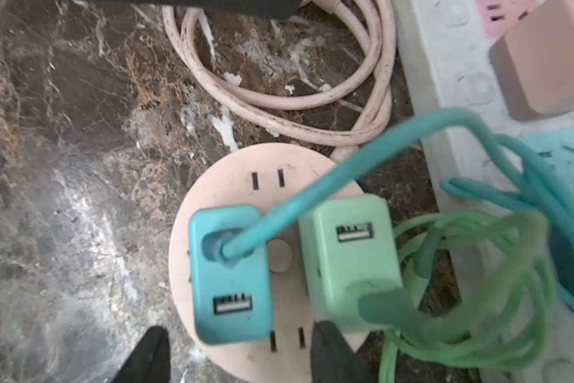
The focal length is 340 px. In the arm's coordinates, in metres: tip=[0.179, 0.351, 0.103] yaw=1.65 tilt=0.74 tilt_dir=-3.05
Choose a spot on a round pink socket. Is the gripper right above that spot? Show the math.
Round pink socket: pixel (260, 351)
Going straight down, the gripper lands at: (237, 336)
Gap right in the picture ≈ 0.010 m
Gap up in the picture ≈ -0.016 m
Picture right, in the arm's axes = (cos(yaw), sin(yaw)) = (cos(1.65), sin(1.65)) = (-0.079, 0.997)
Picture up, in the arm's axes = (-sin(yaw), cos(yaw)) = (-0.997, -0.079)
Move = gap right × picture right + gap up × picture up = 0.010 × (-0.079, 0.997) + (-0.016) × (-0.997, -0.079) = (0.015, 0.011) m
New position = tip + move = (0.179, 0.351) + (0.015, 0.011) = (0.194, 0.362) m
Distance to move = √(0.015² + 0.011²) = 0.019 m
Lined up (within 0.02 m)? 0.019 < 0.02, so yes
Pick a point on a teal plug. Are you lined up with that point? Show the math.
Teal plug: pixel (229, 273)
Going straight down, the gripper lands at: (237, 336)
Gap right in the picture ≈ -0.003 m
Gap up in the picture ≈ 0.017 m
Picture right, in the arm's axes = (cos(yaw), sin(yaw)) = (cos(1.65), sin(1.65)) = (-0.079, 0.997)
Picture up, in the arm's axes = (-sin(yaw), cos(yaw)) = (-0.997, -0.079)
Move = gap right × picture right + gap up × picture up = -0.003 × (-0.079, 0.997) + 0.017 × (-0.997, -0.079) = (-0.017, -0.004) m
New position = tip + move = (0.179, 0.351) + (-0.017, -0.004) = (0.162, 0.347) m
Distance to move = √((-0.017)² + (-0.004)²) = 0.017 m
Lined up (within 0.02 m)? 0.017 < 0.02, so yes
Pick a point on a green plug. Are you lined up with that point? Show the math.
Green plug: pixel (350, 263)
Going straight down, the gripper lands at: (237, 336)
Gap right in the picture ≈ 0.037 m
Gap up in the picture ≈ 0.019 m
Picture right, in the arm's axes = (cos(yaw), sin(yaw)) = (cos(1.65), sin(1.65)) = (-0.079, 0.997)
Picture up, in the arm's axes = (-sin(yaw), cos(yaw)) = (-0.997, -0.079)
Move = gap right × picture right + gap up × picture up = 0.037 × (-0.079, 0.997) + 0.019 × (-0.997, -0.079) = (-0.022, 0.035) m
New position = tip + move = (0.179, 0.351) + (-0.022, 0.035) = (0.157, 0.386) m
Distance to move = √((-0.022)² + 0.035²) = 0.041 m
Lined up (within 0.02 m)? 0.041 ≥ 0.02, so no
